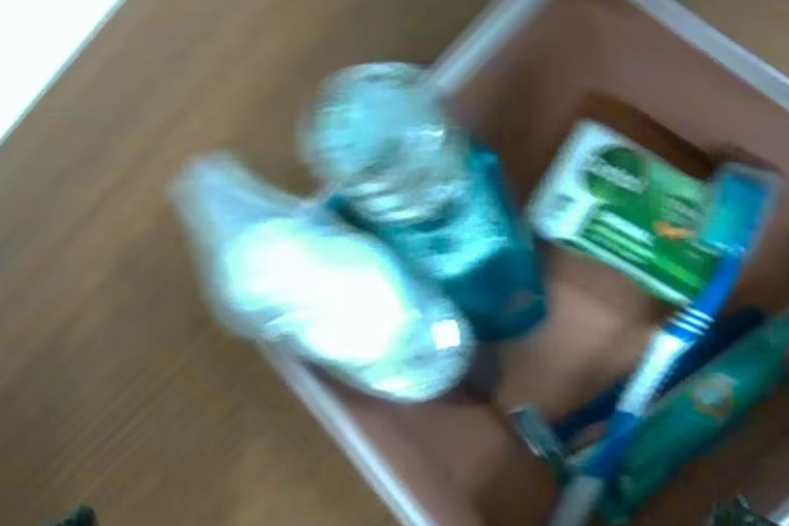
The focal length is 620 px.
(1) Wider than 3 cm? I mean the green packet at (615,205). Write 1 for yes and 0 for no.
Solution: 1
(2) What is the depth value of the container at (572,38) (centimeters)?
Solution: 27.6
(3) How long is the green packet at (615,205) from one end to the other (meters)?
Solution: 0.081
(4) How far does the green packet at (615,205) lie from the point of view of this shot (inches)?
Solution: 10.6
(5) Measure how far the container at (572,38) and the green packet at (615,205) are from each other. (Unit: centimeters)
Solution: 7.9
